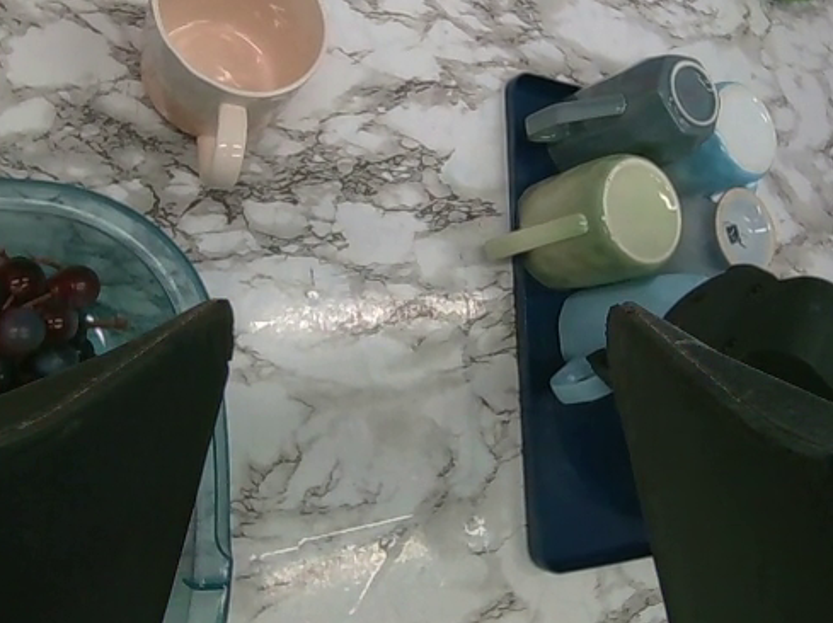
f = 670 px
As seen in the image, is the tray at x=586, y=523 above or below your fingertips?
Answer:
The tray at x=586, y=523 appears below the fingertips in the image.
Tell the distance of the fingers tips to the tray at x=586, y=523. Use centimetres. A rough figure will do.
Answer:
39 centimetres.
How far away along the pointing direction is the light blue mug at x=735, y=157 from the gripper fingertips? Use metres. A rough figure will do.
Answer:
0.28 metres forward.
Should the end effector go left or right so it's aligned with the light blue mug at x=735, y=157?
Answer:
Right, I think.
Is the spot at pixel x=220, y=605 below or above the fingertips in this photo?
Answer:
The spot at pixel x=220, y=605 appears below the fingertips in the photo.
